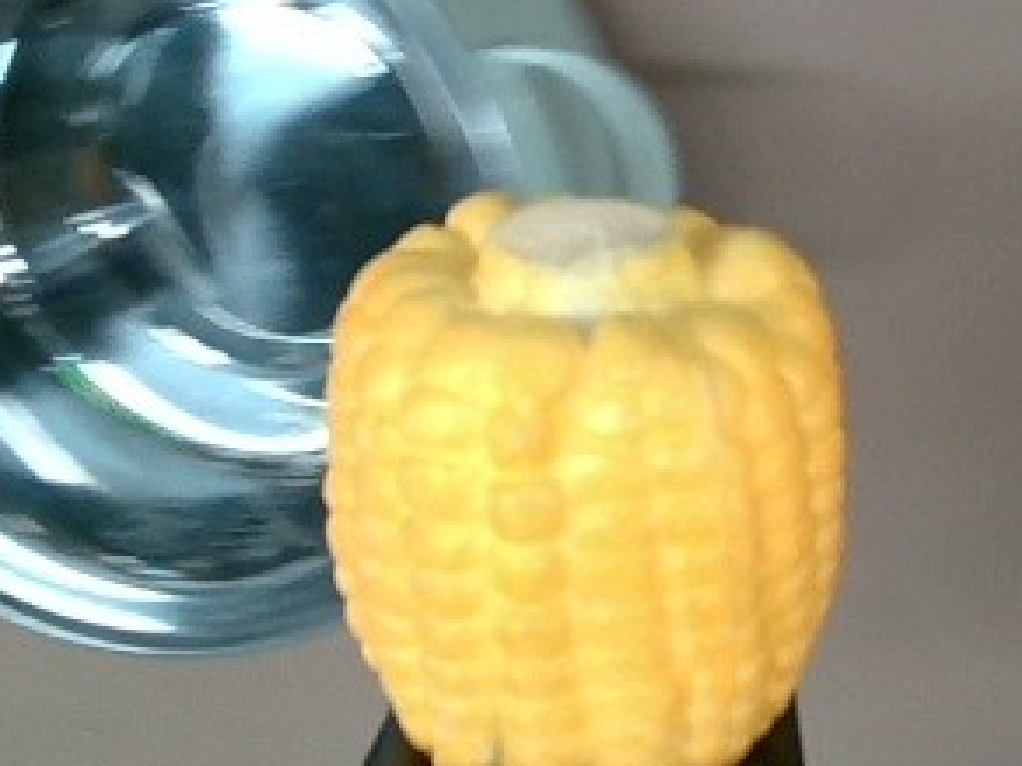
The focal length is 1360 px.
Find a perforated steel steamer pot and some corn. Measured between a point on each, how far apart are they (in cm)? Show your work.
Perforated steel steamer pot: pixel (85, 82), depth: about 45.9 cm
Corn: pixel (586, 491), depth: about 10.8 cm
Difference across the image: about 21.2 cm
Depth difference = 45.9 - 10.8 = 35.1 cm
Straight-line distance = sqrt(difference across the image^2 + depth difference^2) = sqrt(21.2^2 + 35.1^2) = 41.0 cm
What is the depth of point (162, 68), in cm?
46.7
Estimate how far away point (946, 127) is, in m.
0.46
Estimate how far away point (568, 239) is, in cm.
12.1
